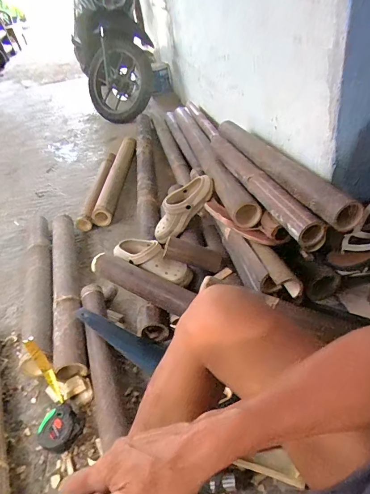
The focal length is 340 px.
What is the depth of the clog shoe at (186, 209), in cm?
103.6
